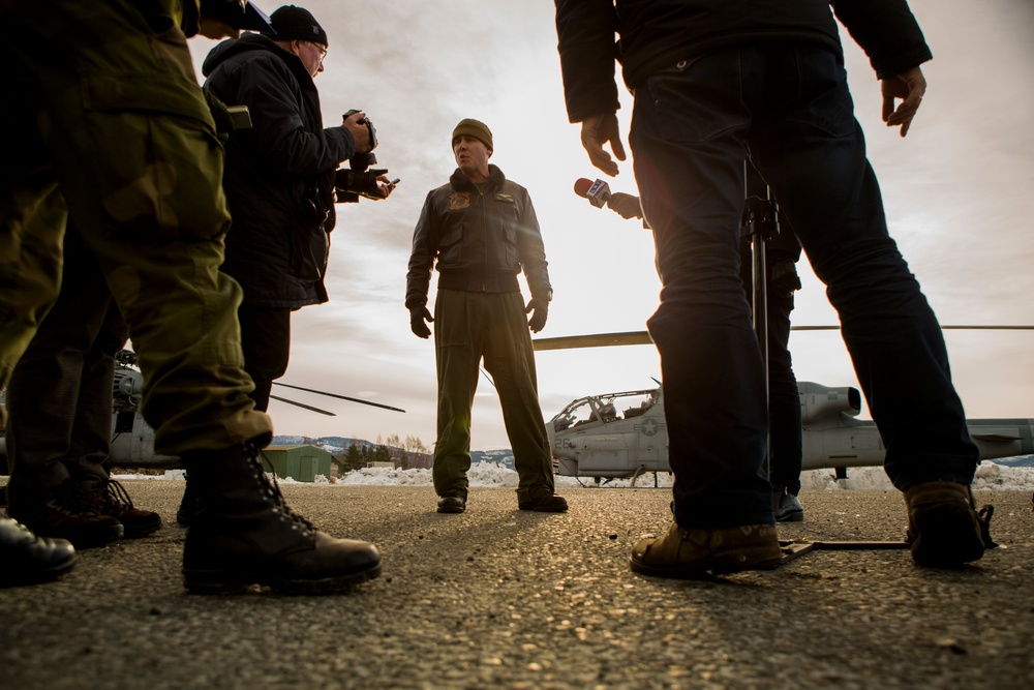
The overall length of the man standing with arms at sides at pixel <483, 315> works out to 1.73 m.
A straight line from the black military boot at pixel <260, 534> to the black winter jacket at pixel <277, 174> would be 1.30 m long.
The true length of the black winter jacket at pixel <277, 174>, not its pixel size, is 0.81 m.
